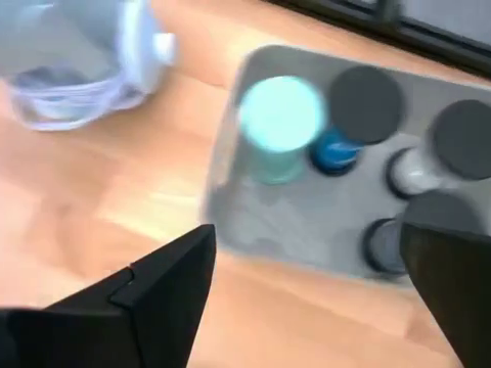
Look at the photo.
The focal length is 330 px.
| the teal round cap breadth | 1.9 inches |
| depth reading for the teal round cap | 7.2 inches |
